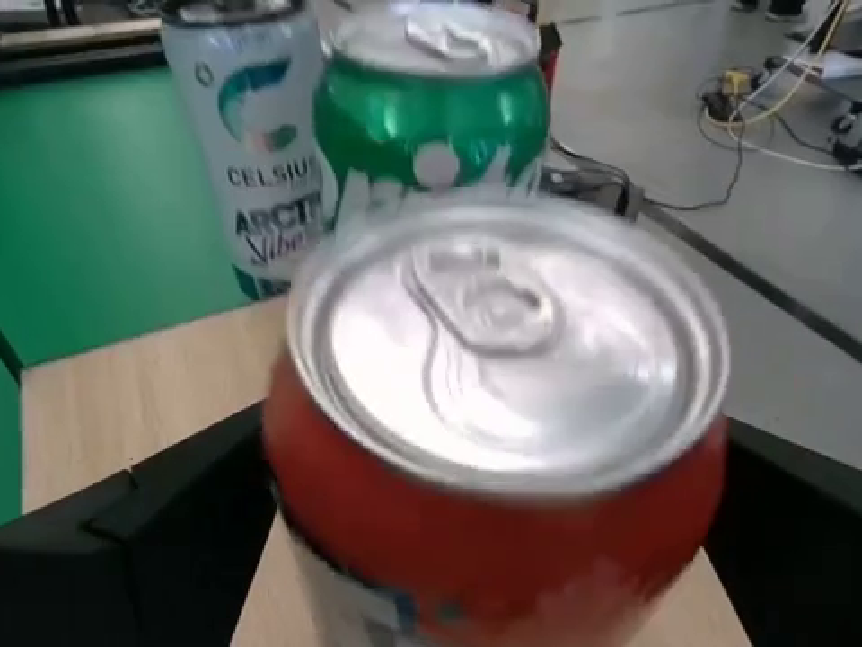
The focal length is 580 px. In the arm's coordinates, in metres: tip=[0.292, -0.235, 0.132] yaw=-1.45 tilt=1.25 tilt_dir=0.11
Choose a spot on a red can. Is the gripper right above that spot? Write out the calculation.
Red can: at (501, 414)
Where the gripper would land: (484, 423)
Error right in the image ≈ -0.003 m
Error up in the image ≈ -0.026 m
Image right, in the arm's axes = (cos(yaw), sin(yaw)) = (cos(-1.45), sin(-1.45)) = (0.121, -0.993)
Image up, in the arm's axes = (-sin(yaw), cos(yaw)) = (0.993, 0.121)
Move = error right × image right + error up × image up = -0.003 × (0.121, -0.993) + (-0.026) × (0.993, 0.121) = (-0.026, 0.000) m
Target = tip + move = (0.292, -0.235) + (-0.026, 0.000) = (0.266, -0.235) m
Distance to move = √((-0.026)² + 0.000²) = 0.026 m
Lined up (within 0.02 m)? 0.026 ≥ 0.02, so no
